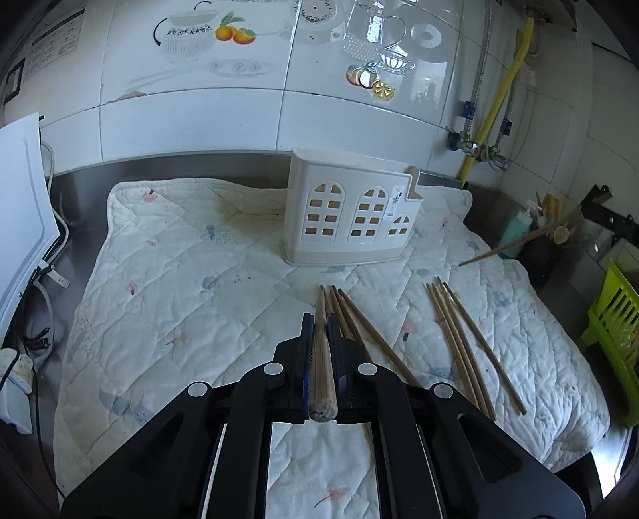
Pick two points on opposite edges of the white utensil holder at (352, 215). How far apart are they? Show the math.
Real size ≈ 15.7 cm
Edge pixels: (346, 265), (359, 156)
Size in pixels = √((359 − 346)² + (265 − 156)²) = 110 px
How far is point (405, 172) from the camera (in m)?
0.35
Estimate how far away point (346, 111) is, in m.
0.38
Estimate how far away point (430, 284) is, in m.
0.35
